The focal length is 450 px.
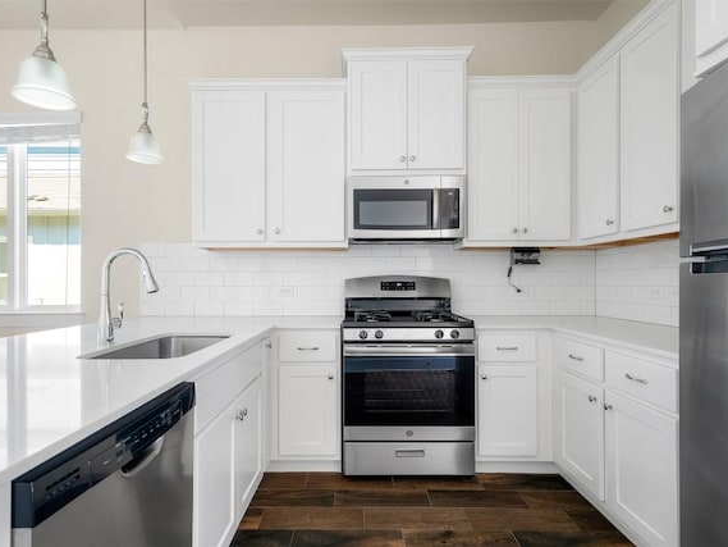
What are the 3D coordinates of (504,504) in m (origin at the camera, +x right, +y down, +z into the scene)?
(0.74, 1.21, 2.36)

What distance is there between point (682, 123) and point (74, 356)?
2.00 m

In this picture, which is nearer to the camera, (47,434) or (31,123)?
(47,434)

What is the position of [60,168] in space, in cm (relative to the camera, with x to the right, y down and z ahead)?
(-224, -77, 323)

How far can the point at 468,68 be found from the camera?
3.22 metres

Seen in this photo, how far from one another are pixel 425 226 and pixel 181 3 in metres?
2.17

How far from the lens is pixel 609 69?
7.96 ft

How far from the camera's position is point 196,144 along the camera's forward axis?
2803 millimetres

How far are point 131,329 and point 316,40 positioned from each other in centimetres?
233

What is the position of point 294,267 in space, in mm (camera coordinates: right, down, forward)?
(-492, -45, 3155)

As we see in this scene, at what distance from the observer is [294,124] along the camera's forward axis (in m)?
2.82

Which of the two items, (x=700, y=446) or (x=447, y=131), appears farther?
(x=447, y=131)

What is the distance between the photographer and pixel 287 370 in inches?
103

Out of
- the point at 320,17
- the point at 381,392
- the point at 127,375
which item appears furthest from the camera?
the point at 320,17

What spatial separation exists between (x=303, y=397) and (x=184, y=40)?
8.69 feet

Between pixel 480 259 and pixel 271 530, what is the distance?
83.2 inches

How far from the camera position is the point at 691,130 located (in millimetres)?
1284

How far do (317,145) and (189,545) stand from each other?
2216 mm

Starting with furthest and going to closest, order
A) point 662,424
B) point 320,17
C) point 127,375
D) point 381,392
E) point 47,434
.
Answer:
point 320,17
point 381,392
point 662,424
point 127,375
point 47,434

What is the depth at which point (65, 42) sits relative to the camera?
3198 millimetres

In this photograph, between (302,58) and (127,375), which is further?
(302,58)

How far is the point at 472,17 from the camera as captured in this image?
10.2 feet

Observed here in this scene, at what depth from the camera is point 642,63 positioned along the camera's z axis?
7.04ft
